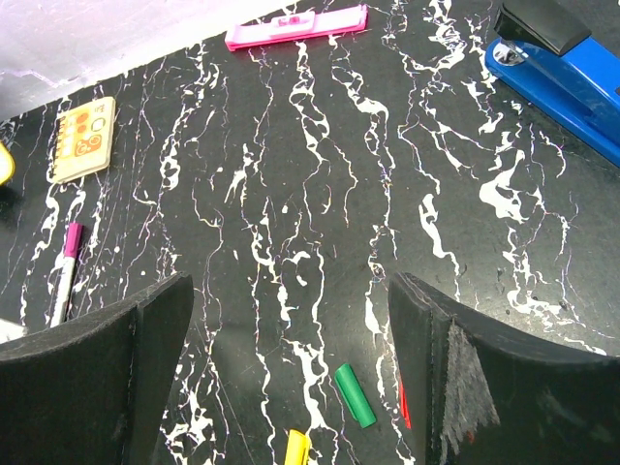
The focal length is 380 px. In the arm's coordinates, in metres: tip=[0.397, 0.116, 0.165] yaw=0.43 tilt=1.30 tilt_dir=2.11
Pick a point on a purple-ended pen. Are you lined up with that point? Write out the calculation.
Purple-ended pen: at (72, 244)
Going straight down, the gripper lands at: (371, 332)
Gap right in the image ≈ -0.311 m
Gap up in the image ≈ 0.108 m
Image right, in the arm's axes = (cos(yaw), sin(yaw)) = (cos(0.43), sin(0.43)) = (0.909, 0.417)
Image up, in the arm's axes = (-sin(yaw), cos(yaw)) = (-0.417, 0.909)
Move = gap right * image right + gap up * image up = -0.311 * (0.909, 0.417) + 0.108 * (-0.417, 0.909) = (-0.328, -0.032) m
Goal = tip + move = (0.397, 0.116) + (-0.328, -0.032) = (0.069, 0.084) m
Length of the move = sqrt((-0.328)^2 + (-0.032)^2) = 0.330 m
Lined up (within 0.02 m)? 0.330 >= 0.02, so no
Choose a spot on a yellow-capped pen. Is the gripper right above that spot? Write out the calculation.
Yellow-capped pen: at (300, 445)
Going straight down, the gripper lands at: (371, 332)
Gap right in the image ≈ -0.053 m
Gap up in the image ≈ -0.074 m
Image right, in the arm's axes = (cos(yaw), sin(yaw)) = (cos(0.43), sin(0.43)) = (0.909, 0.417)
Image up, in the arm's axes = (-sin(yaw), cos(yaw)) = (-0.417, 0.909)
Move = gap right * image right + gap up * image up = -0.053 * (0.909, 0.417) + (-0.074) * (-0.417, 0.909) = (-0.017, -0.089) m
Goal = tip + move = (0.397, 0.116) + (-0.017, -0.089) = (0.380, 0.027) m
Length of the move = sqrt((-0.017)^2 + (-0.089)^2) = 0.091 m
Lined up (within 0.02 m)? 0.091 >= 0.02, so no
